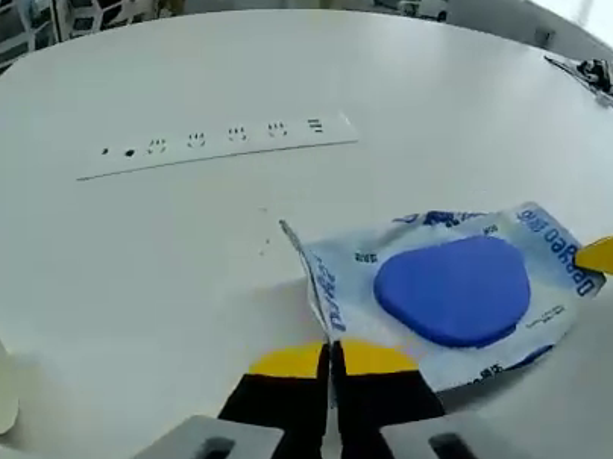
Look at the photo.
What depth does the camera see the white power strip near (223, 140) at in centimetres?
30.0 cm

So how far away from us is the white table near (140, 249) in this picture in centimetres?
21.5 cm

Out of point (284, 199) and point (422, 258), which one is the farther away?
point (284, 199)

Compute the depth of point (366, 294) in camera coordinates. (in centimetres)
16.1 cm

